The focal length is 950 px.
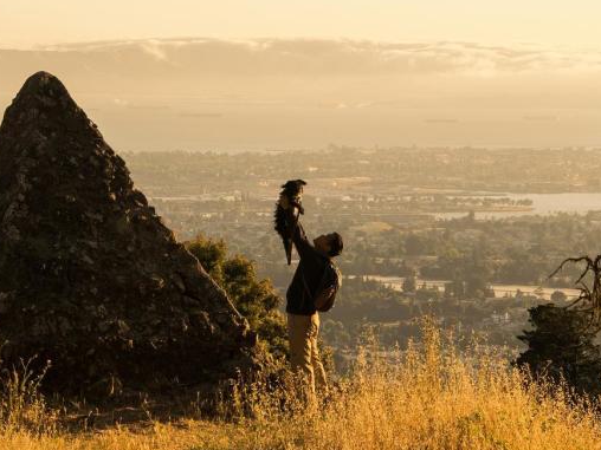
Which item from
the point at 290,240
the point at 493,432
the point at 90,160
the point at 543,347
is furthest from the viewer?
the point at 543,347

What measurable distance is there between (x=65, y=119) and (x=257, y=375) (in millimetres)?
4316

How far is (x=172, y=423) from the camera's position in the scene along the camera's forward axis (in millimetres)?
10222

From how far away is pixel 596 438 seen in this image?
8.47m

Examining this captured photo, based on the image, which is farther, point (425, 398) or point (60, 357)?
point (60, 357)

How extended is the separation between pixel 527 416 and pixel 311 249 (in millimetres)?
3021

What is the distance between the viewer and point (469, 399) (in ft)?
28.8

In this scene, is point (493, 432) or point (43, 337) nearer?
point (493, 432)

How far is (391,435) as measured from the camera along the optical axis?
7652 mm

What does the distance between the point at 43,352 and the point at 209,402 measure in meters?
1.95

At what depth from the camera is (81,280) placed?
11152 mm

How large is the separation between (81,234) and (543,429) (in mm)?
5971

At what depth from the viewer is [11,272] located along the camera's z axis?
11.0m

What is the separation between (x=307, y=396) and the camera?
996cm

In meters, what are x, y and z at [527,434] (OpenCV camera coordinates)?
(1.89, 1.75, 7.87)

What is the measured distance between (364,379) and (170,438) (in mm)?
2161

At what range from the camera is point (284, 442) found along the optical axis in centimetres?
834

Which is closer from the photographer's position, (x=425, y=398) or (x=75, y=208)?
(x=425, y=398)

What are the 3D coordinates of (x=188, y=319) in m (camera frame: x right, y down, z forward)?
(-1.33, 1.13, 11.31)

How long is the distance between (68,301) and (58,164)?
203 cm

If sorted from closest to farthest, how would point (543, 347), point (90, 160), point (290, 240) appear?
point (290, 240), point (90, 160), point (543, 347)

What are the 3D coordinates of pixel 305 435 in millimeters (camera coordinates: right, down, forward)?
(48, 1894, 8511)

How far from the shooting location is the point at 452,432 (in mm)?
8117
